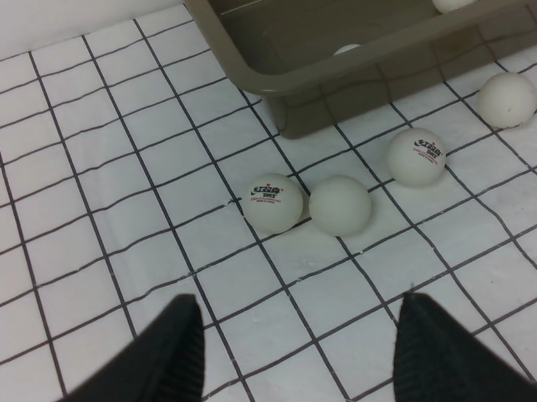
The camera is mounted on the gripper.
How wide is the table tennis ball located at (339, 200) from the gripper's point of view? A rough figure will do.
Answer:
My estimate is 4 centimetres.
Need depth of the table tennis ball located at (339, 200) from the camera. A rough figure will do.
Answer:
The table tennis ball located at (339, 200) sits about 36 centimetres away.
